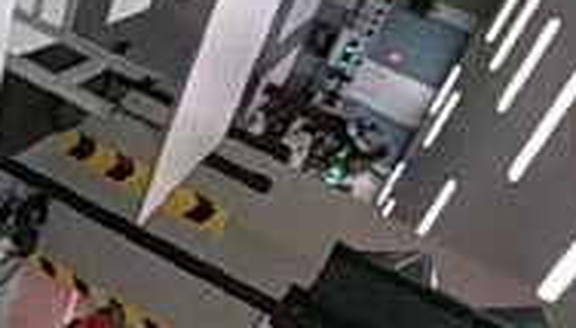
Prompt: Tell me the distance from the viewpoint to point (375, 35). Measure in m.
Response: 12.73

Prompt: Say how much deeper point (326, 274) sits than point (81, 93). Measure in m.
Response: 0.34

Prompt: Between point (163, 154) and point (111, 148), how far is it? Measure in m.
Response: 1.45

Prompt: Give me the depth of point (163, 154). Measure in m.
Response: 1.35

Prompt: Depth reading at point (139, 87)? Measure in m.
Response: 2.97

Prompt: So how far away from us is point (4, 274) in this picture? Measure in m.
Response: 2.71

